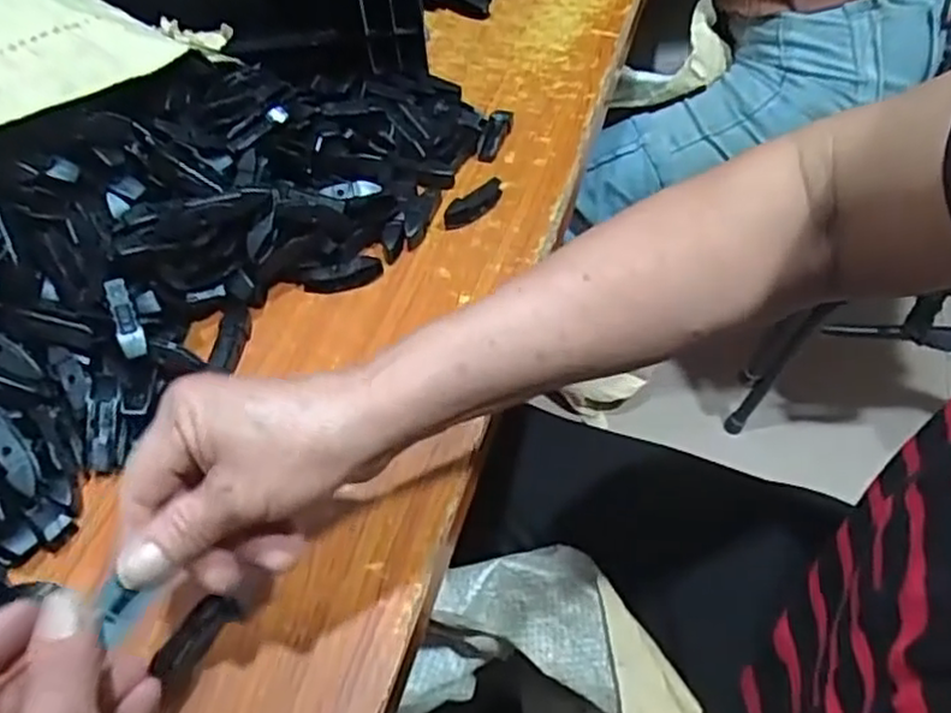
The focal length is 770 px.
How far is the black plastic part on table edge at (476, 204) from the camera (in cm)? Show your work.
Opposite edges: (443, 221), (502, 188)
Actual size ~ 5.0 cm
Apparent size = sqrt((502 - 443)**2 + (221 - 188)**2) = 68 px
Depth = focal length * actual size / apparent size = 770 * 5.0 / 68 = 56.6 cm
